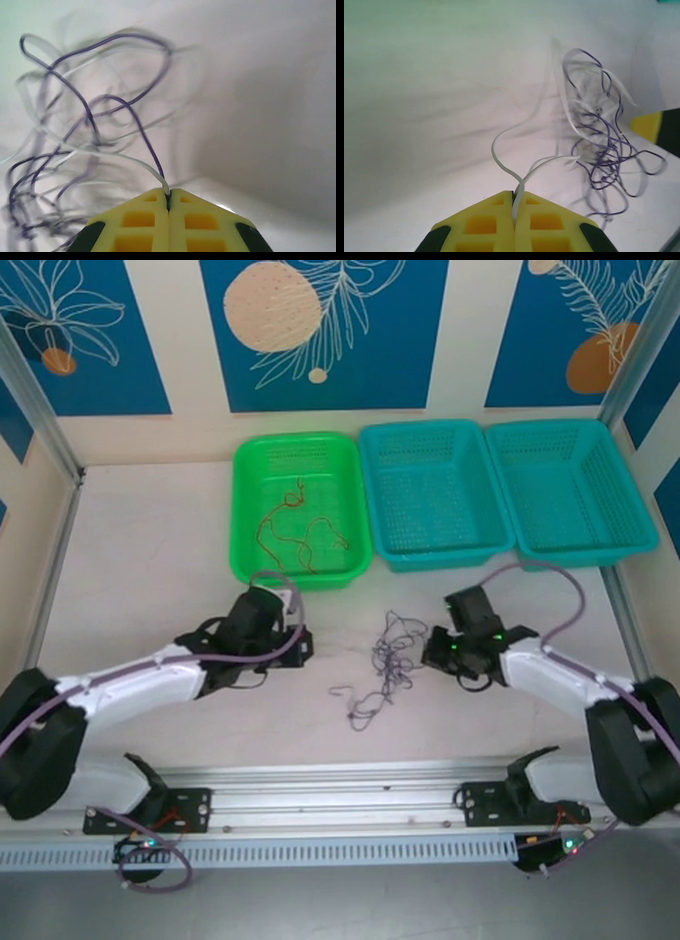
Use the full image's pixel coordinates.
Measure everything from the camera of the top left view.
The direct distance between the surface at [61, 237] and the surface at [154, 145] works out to 118mm.
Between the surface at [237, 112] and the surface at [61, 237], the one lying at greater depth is the surface at [61, 237].
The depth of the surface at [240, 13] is 88mm.
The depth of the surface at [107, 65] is 120mm.
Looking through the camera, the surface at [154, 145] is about 114mm away.
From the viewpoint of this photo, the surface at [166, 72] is 106mm away.
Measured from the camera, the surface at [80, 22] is 123mm away.
